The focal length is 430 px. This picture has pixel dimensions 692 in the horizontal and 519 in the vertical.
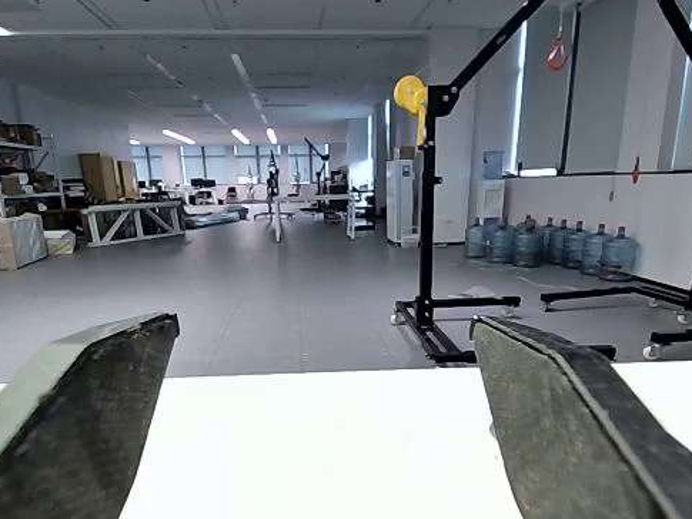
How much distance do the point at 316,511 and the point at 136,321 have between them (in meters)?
0.239

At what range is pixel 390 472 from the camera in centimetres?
30.2

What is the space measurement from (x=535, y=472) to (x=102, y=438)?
0.072 m

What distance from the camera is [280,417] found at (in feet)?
1.231

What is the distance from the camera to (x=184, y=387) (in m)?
0.433

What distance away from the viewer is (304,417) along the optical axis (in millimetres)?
375

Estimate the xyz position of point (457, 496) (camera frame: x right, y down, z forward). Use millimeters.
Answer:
(74, 157, 278)

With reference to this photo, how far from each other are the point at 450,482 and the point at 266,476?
0.130 metres

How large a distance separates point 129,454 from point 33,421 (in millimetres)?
25

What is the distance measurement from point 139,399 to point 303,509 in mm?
233

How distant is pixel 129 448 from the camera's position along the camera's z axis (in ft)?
0.247

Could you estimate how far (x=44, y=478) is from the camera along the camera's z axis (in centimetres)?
5.5

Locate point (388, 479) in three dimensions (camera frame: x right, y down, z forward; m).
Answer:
(0.030, 0.155, 0.295)

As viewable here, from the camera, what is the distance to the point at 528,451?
73 mm

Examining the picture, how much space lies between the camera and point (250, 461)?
31.6cm

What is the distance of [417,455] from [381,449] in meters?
0.027

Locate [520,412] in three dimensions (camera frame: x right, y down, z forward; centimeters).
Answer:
(3.1, 2.7, 7.6)

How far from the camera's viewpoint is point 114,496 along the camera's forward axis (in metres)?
0.070
